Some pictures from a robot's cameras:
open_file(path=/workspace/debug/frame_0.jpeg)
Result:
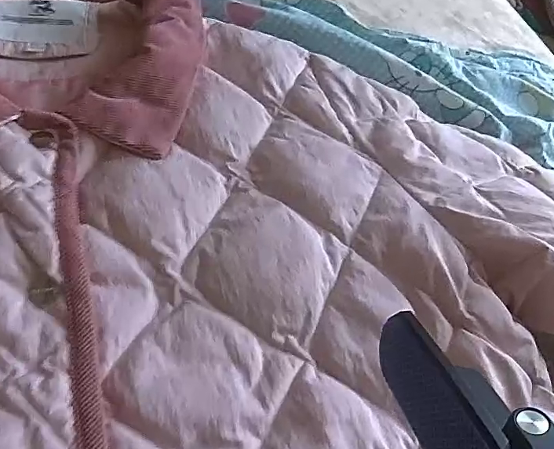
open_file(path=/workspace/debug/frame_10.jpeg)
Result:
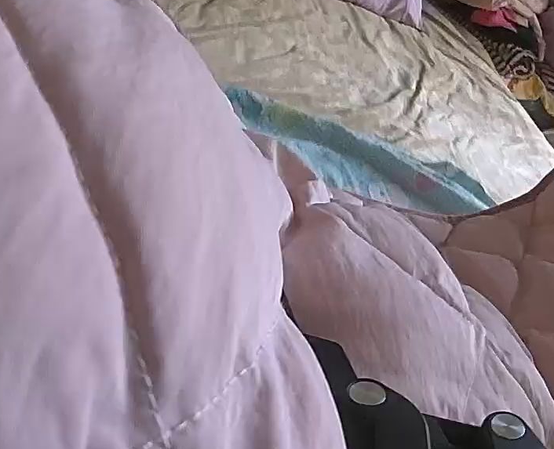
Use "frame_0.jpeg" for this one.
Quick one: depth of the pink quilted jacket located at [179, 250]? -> 23.4 centimetres
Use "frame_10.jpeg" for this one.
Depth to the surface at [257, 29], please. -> 71.8 centimetres
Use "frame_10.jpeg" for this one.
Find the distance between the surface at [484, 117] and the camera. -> 87.5 centimetres
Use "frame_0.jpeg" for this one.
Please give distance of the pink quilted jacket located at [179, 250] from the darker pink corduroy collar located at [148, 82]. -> 11.1 centimetres
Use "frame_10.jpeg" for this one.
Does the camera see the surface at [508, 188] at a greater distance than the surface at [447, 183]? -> Yep
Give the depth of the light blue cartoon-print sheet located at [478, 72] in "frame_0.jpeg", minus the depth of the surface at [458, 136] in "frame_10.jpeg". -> -27.5 centimetres
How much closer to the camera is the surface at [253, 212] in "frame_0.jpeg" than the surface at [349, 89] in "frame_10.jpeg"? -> 44.0 centimetres
